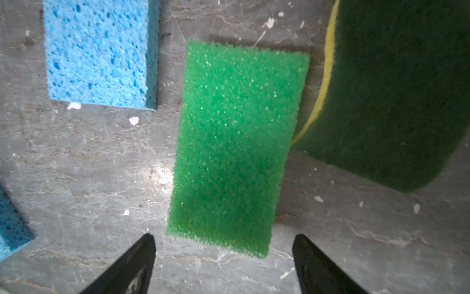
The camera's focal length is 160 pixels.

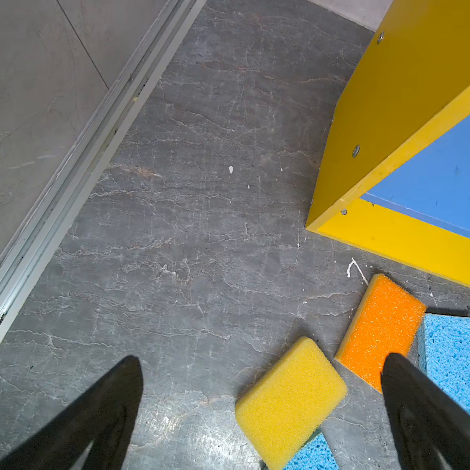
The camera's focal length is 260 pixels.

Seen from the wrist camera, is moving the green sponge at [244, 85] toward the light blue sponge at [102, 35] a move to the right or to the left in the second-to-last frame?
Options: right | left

left

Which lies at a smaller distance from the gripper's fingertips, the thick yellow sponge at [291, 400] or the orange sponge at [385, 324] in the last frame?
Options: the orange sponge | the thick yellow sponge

the thick yellow sponge

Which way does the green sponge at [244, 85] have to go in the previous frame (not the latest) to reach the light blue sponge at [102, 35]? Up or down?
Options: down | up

up

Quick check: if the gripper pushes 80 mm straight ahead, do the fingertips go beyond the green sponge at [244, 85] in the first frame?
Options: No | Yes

Yes

